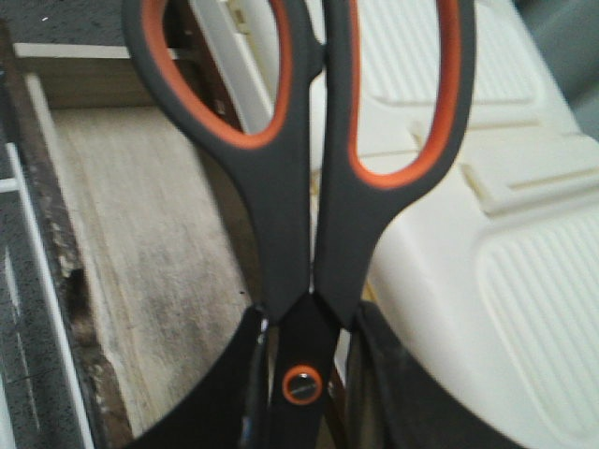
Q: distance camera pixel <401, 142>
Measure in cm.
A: The camera is 22.4 centimeters from pixel <401, 142>.
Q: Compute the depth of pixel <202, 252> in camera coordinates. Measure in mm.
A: Looks like 296 millimeters.
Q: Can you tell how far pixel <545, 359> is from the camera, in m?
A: That's 0.186 meters.
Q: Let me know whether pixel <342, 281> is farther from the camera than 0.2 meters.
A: No.
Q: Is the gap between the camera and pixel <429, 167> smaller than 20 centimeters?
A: Yes.
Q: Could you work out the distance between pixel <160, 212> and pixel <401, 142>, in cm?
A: Somewhere around 16.0 centimeters.
